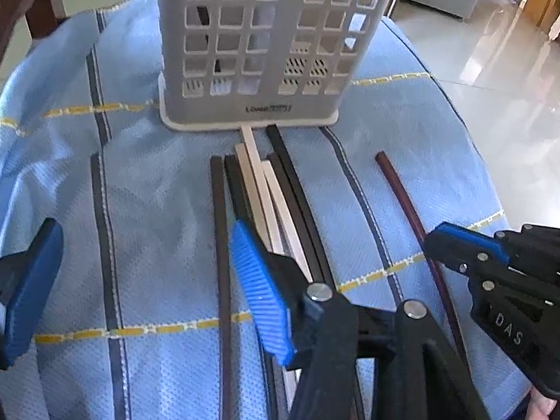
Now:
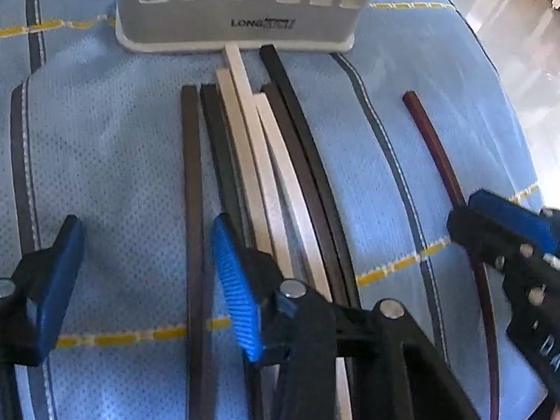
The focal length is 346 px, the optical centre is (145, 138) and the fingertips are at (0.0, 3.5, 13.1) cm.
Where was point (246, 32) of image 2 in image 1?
[256, 115]
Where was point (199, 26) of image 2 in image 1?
[223, 112]
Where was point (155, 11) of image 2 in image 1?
[193, 102]
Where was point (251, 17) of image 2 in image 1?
[260, 105]
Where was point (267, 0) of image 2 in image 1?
[272, 93]
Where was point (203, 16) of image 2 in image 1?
[226, 105]
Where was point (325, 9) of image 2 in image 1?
[314, 96]
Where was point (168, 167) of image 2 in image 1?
[203, 214]
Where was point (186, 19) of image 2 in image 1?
[214, 107]
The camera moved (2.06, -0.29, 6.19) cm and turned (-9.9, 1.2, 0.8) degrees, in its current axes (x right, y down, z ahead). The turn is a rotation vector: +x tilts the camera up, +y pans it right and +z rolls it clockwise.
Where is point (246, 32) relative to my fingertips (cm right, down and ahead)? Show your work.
Same point in image 1: (256, 115)
Lens distortion: too large to triangulate
Depth by eye ≈ 15.9 cm
Right of the camera ≈ 4.9 cm
Down from the camera ≈ -5.2 cm
Offset = (right, down, depth) - fingertips = (4.9, -5.2, 15.9) - (0.0, 3.5, 13.1) = (4.9, -8.7, 2.8) cm
Between the fingers? no
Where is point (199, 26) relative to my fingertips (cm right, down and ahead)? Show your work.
Same point in image 1: (223, 112)
Lens distortion: too large to triangulate
Depth by eye ≈ 15.5 cm
Right of the camera ≈ 2.5 cm
Down from the camera ≈ -5.3 cm
Offset = (right, down, depth) - fingertips = (2.5, -5.3, 15.5) - (0.0, 3.5, 13.1) = (2.5, -8.8, 2.4) cm
Between the fingers? no
